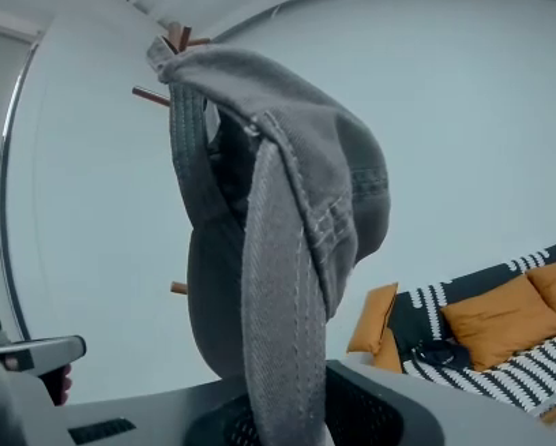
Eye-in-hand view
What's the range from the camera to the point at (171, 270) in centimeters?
94.7 cm
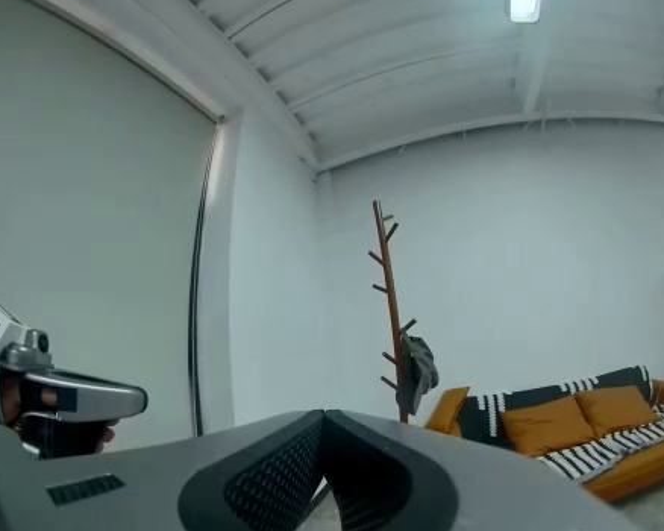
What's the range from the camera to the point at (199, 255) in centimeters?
105.9 cm
